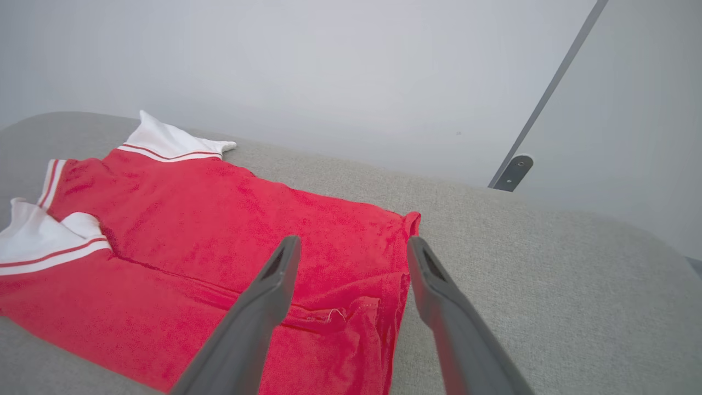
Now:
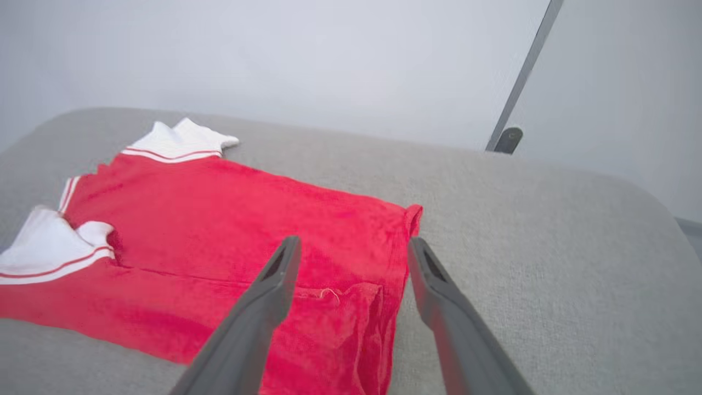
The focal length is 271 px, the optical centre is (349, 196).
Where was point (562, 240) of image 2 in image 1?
[585, 315]
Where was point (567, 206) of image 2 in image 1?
[589, 270]
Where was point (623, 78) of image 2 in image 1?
[646, 116]
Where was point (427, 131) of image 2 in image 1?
[430, 155]
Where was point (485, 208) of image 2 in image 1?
[498, 270]
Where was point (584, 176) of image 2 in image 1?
[605, 230]
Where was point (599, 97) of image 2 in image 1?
[617, 134]
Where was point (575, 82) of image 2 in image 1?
[594, 116]
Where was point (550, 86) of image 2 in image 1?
[567, 118]
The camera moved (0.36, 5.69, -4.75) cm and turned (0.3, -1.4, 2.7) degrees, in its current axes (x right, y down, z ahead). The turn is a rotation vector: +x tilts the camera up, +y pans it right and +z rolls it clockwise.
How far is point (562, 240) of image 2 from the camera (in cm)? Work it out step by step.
In image 1: (585, 315)
Lens distortion: too large to triangulate
Depth ≈ 29.5 cm
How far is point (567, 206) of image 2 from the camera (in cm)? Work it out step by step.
In image 1: (589, 270)
Lens distortion: too large to triangulate
Depth ≈ 32.8 cm
